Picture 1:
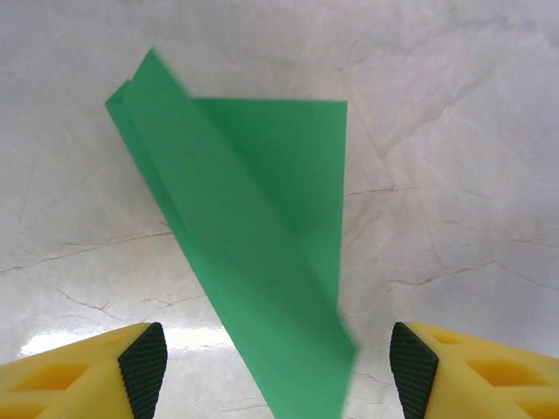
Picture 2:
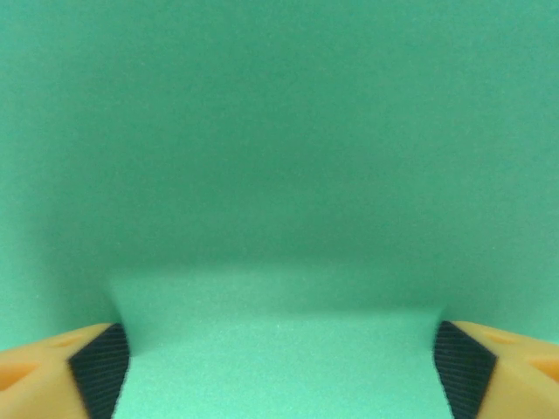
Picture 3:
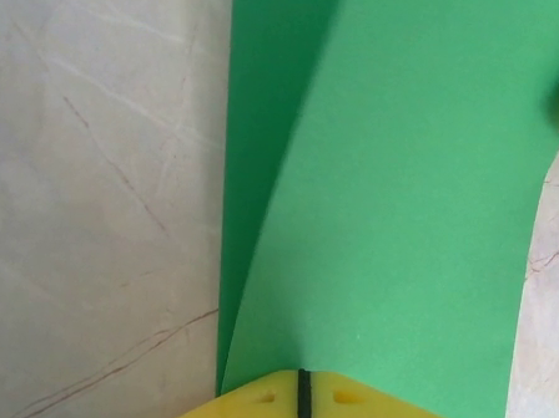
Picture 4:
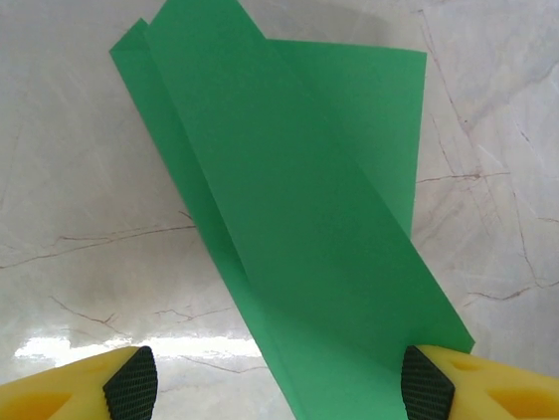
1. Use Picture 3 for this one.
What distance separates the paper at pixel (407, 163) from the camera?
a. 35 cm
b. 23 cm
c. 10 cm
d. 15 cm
c. 10 cm
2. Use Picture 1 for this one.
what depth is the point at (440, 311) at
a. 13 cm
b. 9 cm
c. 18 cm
c. 18 cm
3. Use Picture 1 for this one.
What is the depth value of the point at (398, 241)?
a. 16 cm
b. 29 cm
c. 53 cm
a. 16 cm
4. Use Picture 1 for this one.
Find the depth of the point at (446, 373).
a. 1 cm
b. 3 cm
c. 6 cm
c. 6 cm
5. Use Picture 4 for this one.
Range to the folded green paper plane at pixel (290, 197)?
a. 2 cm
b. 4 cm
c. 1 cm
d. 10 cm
d. 10 cm
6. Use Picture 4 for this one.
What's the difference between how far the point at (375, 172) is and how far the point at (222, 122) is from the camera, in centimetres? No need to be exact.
3 cm.
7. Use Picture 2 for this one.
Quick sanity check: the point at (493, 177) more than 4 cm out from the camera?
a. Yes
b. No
a. Yes
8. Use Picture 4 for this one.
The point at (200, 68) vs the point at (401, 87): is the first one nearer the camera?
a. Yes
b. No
a. Yes
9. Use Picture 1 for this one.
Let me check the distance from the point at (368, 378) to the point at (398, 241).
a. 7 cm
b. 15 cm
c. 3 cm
a. 7 cm
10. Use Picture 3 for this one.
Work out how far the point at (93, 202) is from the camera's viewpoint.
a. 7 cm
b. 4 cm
a. 7 cm
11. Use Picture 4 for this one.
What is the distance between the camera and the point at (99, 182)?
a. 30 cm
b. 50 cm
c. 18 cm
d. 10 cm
d. 10 cm
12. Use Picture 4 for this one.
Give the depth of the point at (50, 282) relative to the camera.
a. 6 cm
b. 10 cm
b. 10 cm
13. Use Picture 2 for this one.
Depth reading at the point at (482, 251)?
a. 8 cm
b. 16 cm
a. 8 cm
